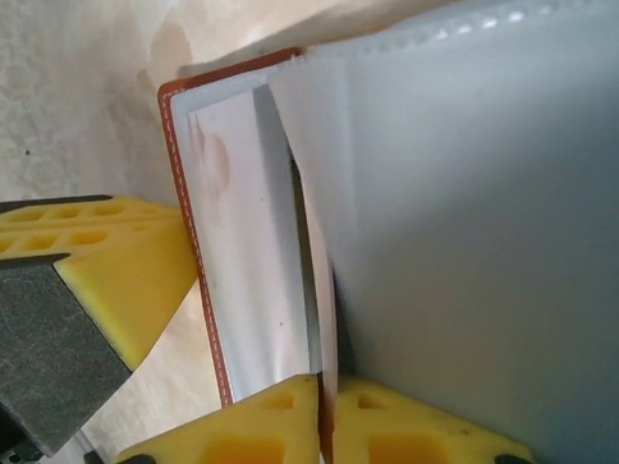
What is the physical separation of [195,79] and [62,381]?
0.084 meters

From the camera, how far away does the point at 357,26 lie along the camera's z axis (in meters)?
0.082

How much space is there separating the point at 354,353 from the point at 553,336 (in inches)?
1.54

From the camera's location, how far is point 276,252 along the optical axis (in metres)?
0.114

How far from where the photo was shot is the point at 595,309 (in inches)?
2.28

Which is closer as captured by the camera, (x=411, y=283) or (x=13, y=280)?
(x=411, y=283)

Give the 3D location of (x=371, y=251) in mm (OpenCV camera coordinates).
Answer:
(10, 3, 84)

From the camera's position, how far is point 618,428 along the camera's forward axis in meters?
0.059

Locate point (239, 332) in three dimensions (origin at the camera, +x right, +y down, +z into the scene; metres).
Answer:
(-0.019, 0.028, 0.140)

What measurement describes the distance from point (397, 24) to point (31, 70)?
257 mm

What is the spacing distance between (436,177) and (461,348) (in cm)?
2.6

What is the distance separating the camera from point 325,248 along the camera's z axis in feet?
0.307

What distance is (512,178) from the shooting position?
0.062 m

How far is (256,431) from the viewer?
7.2 cm

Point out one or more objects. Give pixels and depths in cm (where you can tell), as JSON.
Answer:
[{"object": "large clear sleeve", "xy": [516, 232]}, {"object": "thin pale credit card", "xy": [322, 249], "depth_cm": 9.5}]

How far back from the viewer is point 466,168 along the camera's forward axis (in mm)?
66

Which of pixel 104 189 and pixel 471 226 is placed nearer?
pixel 471 226

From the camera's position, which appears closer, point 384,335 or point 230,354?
point 384,335
